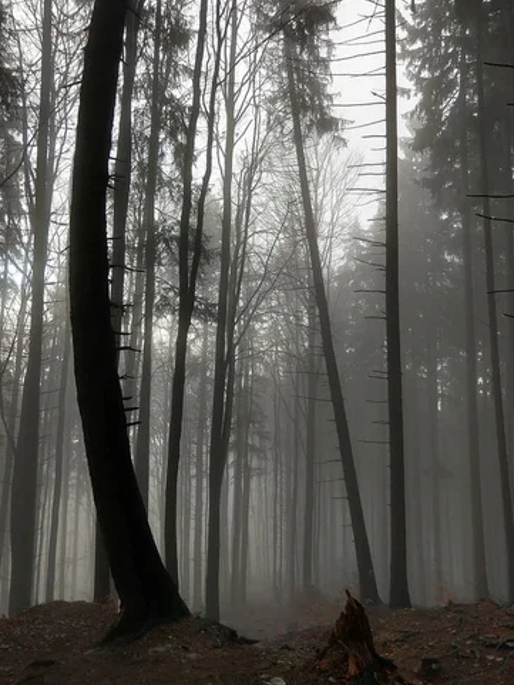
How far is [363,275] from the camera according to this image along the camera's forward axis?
2723 cm

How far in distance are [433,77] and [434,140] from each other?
71.1 inches

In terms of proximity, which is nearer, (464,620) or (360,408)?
(464,620)

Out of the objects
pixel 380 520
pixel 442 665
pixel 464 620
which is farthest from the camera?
pixel 380 520

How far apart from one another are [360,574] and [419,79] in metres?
13.9

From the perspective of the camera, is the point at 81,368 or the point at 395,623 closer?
the point at 81,368

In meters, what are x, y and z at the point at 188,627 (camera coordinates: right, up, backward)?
(-0.61, -2.52, -5.53)

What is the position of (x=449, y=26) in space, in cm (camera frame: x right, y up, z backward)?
(504, 829, -1566)

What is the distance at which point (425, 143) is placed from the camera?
16.5 metres

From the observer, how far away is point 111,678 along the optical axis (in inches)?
182

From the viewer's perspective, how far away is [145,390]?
1166cm

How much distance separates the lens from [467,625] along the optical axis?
755 cm

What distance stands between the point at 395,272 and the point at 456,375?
60.4 feet

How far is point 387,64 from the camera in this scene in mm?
10480

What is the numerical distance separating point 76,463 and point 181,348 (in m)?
22.6

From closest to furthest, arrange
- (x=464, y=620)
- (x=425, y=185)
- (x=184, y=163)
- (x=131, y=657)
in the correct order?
(x=131, y=657) → (x=464, y=620) → (x=184, y=163) → (x=425, y=185)

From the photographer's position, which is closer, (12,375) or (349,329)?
(12,375)

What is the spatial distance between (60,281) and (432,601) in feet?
62.6

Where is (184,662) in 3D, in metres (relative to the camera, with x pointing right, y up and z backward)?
(-0.56, -2.48, -4.84)

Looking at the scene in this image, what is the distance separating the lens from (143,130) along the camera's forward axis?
10956 mm

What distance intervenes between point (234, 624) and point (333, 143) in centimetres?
1463

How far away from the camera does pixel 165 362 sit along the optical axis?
2026cm

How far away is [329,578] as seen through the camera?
31336mm
